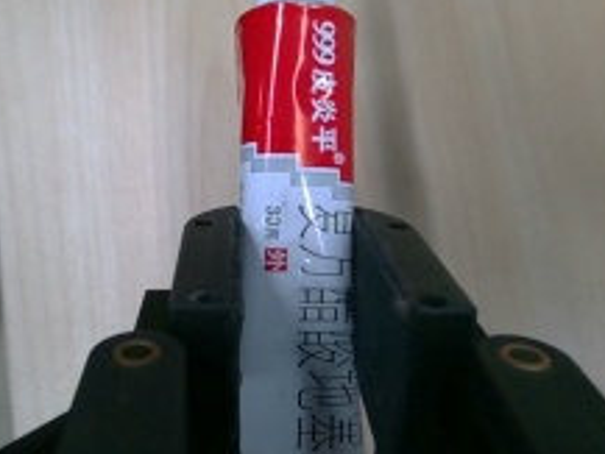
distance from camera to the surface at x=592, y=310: 16.4 centimetres
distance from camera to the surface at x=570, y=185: 17.0 centimetres
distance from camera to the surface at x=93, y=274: 16.3 centimetres
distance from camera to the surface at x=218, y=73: 17.3 centimetres
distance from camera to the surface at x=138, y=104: 17.1 centimetres
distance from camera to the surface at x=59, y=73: 17.2 centimetres
